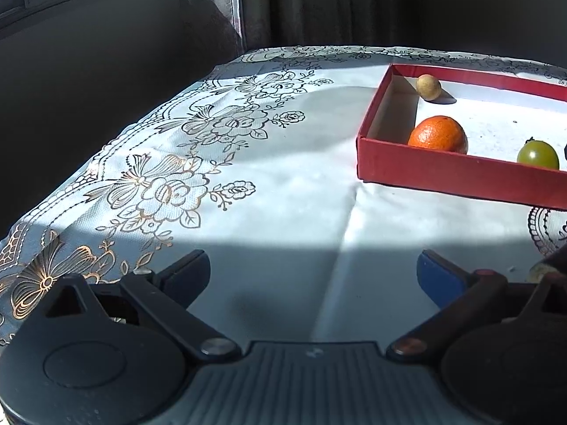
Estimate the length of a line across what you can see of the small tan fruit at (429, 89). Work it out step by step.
True size ≈ 2.9 cm
Endpoints: (422, 74), (434, 99)
Size in pixels = √((434 - 422)² + (99 - 74)²) = 28 px
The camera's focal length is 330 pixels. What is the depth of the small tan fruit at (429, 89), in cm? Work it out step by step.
Depth = focal length × true size / size in pixels = 330 × 2.9 / 28 = 34.2 cm
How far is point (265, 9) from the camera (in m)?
0.629
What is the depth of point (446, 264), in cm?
11.6
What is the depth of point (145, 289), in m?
0.084
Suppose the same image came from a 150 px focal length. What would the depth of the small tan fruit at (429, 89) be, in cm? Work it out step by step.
Depth = focal length × true size / size in pixels = 150 × 2.9 / 28 = 15.5 cm
